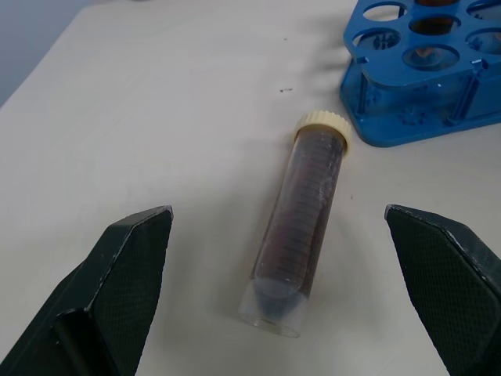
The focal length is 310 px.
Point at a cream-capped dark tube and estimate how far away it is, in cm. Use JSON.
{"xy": [277, 293], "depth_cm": 12.2}
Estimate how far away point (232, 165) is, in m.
0.199
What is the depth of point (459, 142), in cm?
19.3
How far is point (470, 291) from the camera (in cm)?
6.3
